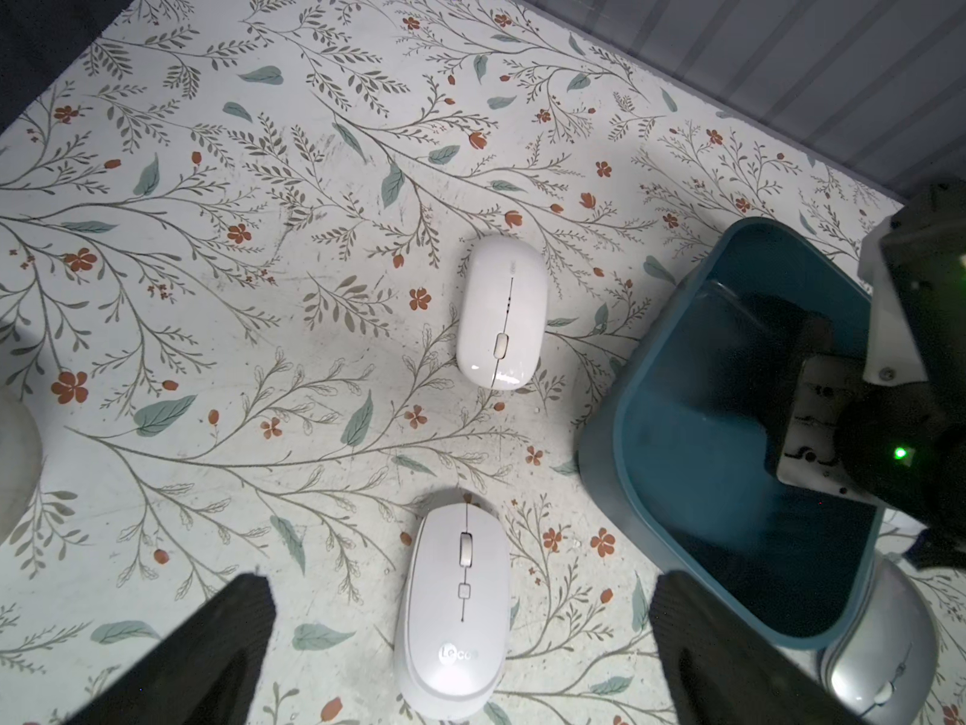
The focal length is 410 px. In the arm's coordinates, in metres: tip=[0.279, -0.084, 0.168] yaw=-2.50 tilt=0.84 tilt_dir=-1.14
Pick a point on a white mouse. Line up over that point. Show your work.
White mouse: pixel (454, 608)
Where the gripper would land: (397, 549)
Error right in the image: about 0.029 m
Error up in the image: about -0.027 m
Image right, in the arm's axes = (cos(yaw), sin(yaw)) = (cos(-2.50), sin(-2.50)) = (-0.801, -0.598)
Image up, in the arm's axes = (-sin(yaw), cos(yaw)) = (0.598, -0.801)
Move = error right * image right + error up * image up = 0.029 * (-0.801, -0.598) + (-0.027) * (0.598, -0.801) = (-0.039, 0.004) m
Goal = tip + move = (0.279, -0.084) + (-0.039, 0.004) = (0.240, -0.080) m
Distance to move = sqrt((-0.039)^2 + 0.004^2) = 0.039 m
Already lined up (within 0.02 m)? 0.039 >= 0.02, so no
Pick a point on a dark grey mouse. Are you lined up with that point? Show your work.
Dark grey mouse: pixel (877, 668)
Where the gripper would land: (397, 549)
Error right in the image: about 0.308 m
Error up in the image: about -0.071 m
Image right, in the arm's axes = (cos(yaw), sin(yaw)) = (cos(-2.50), sin(-2.50)) = (-0.801, -0.598)
Image up, in the arm's axes = (-sin(yaw), cos(yaw)) = (0.598, -0.801)
Move = error right * image right + error up * image up = 0.308 * (-0.801, -0.598) + (-0.071) * (0.598, -0.801) = (-0.289, -0.127) m
Goal = tip + move = (0.279, -0.084) + (-0.289, -0.127) = (-0.010, -0.211) m
Distance to move = sqrt((-0.289)^2 + (-0.127)^2) = 0.316 m
Lined up (within 0.02 m)? 0.316 >= 0.02, so no
